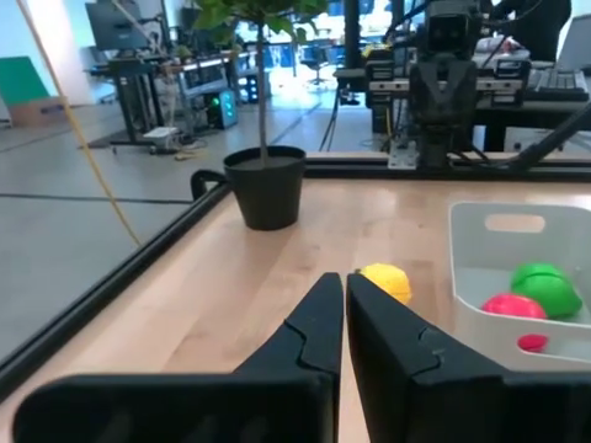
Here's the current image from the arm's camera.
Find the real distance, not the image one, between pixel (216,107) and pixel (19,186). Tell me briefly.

approx 2.42 m

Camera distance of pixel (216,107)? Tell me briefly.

Around 5.23 m.

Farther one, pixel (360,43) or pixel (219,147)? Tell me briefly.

Pixel (219,147), I'd say.

